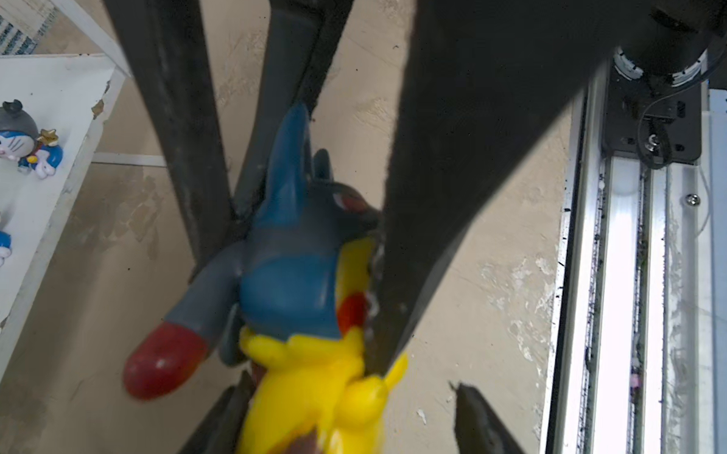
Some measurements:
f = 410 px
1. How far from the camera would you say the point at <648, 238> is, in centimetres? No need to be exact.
Around 33 centimetres.
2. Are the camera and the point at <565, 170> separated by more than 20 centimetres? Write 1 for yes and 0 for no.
1
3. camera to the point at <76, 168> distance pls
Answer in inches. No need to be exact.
The depth is 10 inches.
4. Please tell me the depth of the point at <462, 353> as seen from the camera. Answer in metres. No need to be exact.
I'd say 0.34 metres.
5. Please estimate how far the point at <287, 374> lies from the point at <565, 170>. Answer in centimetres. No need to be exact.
Straight line: 35 centimetres.
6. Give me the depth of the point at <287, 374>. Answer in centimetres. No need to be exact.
Approximately 8 centimetres.
